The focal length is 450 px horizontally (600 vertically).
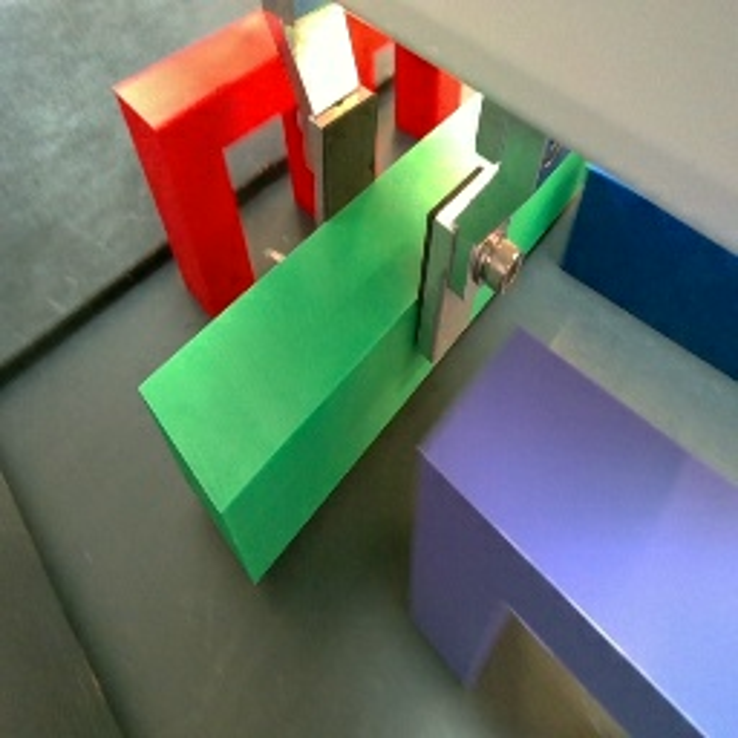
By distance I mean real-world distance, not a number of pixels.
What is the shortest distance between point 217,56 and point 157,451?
0.106 metres

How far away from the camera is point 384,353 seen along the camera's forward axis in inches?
4.86

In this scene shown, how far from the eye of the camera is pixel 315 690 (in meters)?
0.120

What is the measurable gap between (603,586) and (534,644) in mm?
69

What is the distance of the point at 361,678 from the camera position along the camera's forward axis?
120mm

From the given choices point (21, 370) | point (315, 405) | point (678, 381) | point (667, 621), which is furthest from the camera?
point (21, 370)

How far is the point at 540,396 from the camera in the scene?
8.0 centimetres

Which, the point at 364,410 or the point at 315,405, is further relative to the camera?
the point at 364,410

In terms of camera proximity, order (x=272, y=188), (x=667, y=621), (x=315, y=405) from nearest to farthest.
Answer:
(x=667, y=621) < (x=315, y=405) < (x=272, y=188)

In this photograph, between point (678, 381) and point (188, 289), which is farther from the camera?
point (188, 289)

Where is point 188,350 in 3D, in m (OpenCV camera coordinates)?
(-0.044, -0.004, 0.116)

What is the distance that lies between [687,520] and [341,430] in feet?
0.258

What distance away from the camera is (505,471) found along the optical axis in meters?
0.073

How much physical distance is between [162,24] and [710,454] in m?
0.257

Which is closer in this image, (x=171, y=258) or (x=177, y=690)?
(x=177, y=690)

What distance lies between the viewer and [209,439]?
0.104 metres

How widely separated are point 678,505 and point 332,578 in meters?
0.092

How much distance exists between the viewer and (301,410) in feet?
0.352

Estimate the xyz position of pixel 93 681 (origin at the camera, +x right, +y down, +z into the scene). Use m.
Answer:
(-0.069, 0.060, 0.115)

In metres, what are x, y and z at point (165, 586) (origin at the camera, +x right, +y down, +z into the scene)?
(-0.059, 0.049, 0.136)

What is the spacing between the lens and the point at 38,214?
181 millimetres

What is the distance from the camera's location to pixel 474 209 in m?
0.105

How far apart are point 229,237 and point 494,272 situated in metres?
0.107
